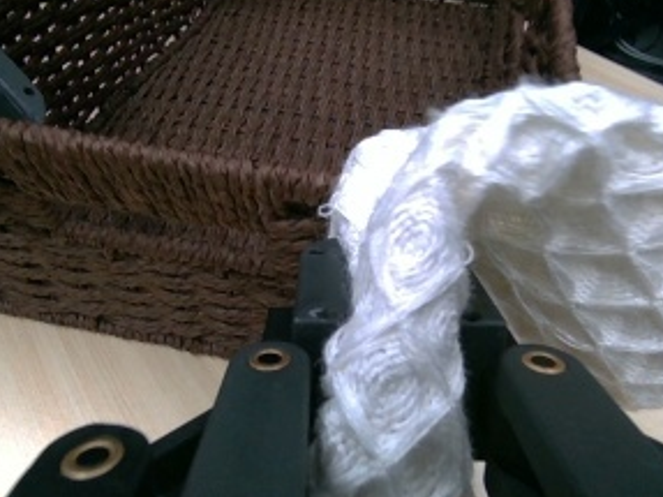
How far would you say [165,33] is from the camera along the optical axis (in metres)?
0.389

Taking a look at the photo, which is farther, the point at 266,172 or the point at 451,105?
the point at 451,105

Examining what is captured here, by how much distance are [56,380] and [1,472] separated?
0.131 ft

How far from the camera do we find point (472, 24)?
0.432 metres

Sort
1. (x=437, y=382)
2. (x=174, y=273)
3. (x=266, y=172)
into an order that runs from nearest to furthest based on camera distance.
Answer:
(x=437, y=382)
(x=266, y=172)
(x=174, y=273)

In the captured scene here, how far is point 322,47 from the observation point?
0.405m

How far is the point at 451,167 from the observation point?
0.075 meters

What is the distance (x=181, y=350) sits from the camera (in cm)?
23.4

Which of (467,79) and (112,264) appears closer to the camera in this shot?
(112,264)

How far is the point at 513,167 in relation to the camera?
0.243 feet

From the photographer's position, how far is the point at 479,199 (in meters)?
0.076

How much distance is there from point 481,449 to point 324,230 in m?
0.074

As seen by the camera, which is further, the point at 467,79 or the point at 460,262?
the point at 467,79

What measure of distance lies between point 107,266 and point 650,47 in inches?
85.43

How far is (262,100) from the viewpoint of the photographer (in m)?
0.354

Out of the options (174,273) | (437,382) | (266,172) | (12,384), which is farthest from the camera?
(12,384)

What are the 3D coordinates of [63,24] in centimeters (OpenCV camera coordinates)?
(-15.3, -12.8, 28.2)

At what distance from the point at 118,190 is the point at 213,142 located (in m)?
0.184

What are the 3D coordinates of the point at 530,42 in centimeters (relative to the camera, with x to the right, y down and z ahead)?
(9.3, -9.6, 23.3)

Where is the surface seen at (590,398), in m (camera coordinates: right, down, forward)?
(0.033, 0.019, 0.063)

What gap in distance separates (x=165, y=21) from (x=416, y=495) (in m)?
0.407

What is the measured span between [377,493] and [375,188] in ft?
0.161

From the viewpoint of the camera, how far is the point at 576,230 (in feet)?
0.277
